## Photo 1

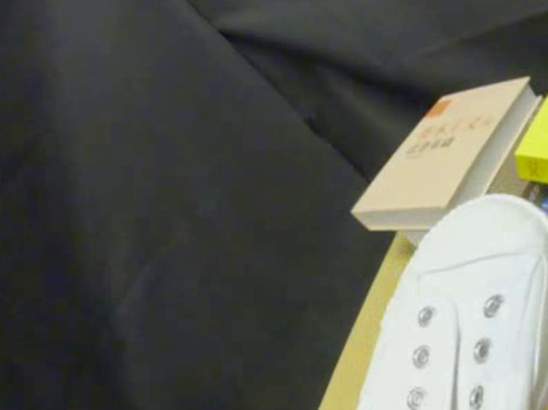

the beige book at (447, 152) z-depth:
50.3 cm
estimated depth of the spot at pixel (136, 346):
82.5 cm
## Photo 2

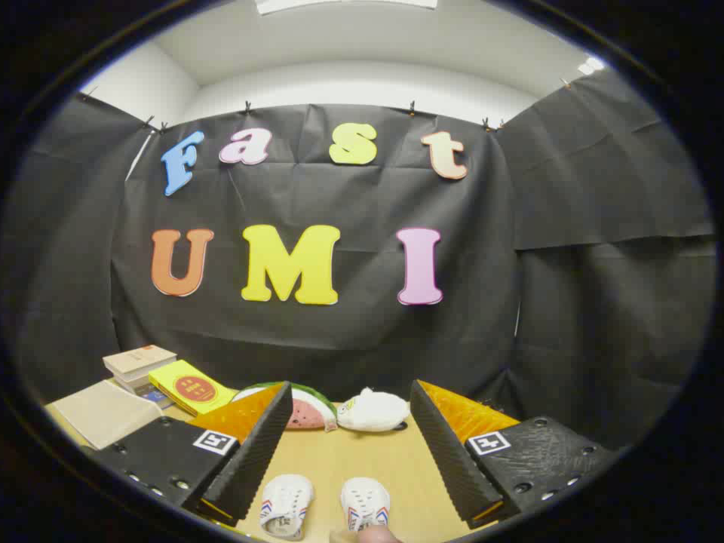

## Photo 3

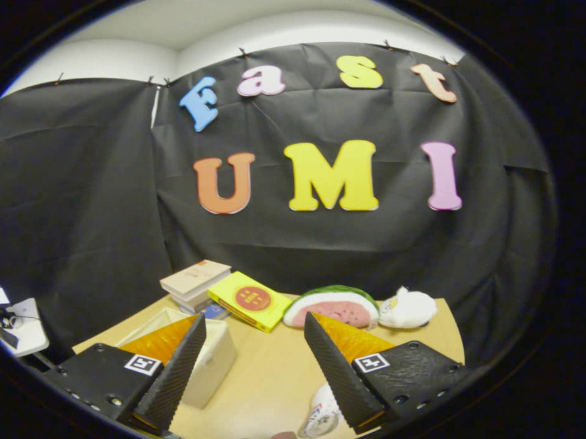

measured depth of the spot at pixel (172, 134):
91.6 cm
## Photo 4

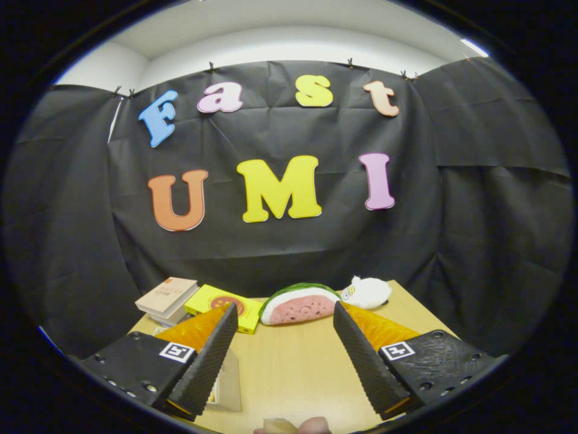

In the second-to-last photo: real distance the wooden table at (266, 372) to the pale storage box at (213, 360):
16.5 cm
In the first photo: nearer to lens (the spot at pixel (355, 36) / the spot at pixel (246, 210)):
the spot at pixel (355, 36)
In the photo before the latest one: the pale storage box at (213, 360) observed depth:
28.2 cm
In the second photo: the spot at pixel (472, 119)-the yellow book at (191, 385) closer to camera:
the yellow book at (191, 385)
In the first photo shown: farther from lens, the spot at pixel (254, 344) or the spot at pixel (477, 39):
the spot at pixel (254, 344)
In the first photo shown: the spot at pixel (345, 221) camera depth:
95.5 cm
